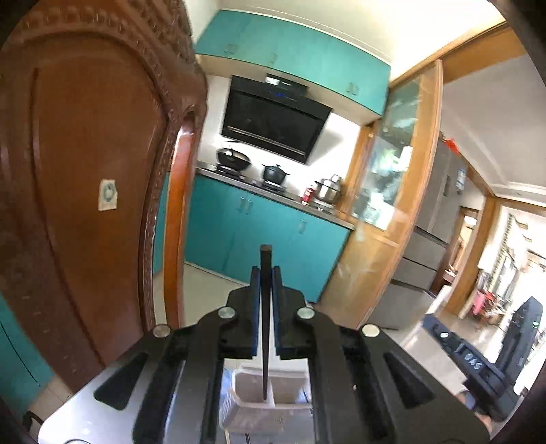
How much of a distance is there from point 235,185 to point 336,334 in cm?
149.0

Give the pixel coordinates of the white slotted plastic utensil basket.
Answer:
[246, 406]

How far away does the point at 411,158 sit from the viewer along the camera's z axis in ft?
3.38

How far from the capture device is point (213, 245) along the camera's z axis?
1601 millimetres

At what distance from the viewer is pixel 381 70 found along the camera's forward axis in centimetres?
136.2

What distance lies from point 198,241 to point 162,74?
152.3 cm

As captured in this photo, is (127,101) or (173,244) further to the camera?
(173,244)

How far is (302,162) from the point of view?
1927mm

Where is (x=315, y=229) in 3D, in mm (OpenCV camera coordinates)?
(399, 57, 1587)

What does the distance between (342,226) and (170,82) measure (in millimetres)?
1594

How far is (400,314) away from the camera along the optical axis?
5.107 feet

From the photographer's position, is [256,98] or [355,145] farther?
[355,145]

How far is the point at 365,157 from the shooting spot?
1.76 meters

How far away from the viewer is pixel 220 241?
1597 millimetres

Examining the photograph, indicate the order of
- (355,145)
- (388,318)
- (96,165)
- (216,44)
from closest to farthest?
1. (96,165)
2. (216,44)
3. (388,318)
4. (355,145)

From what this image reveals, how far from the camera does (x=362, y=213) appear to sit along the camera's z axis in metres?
1.54

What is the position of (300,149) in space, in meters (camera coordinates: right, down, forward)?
(0.336, -0.668, 1.847)

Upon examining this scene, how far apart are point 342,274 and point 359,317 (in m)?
0.48
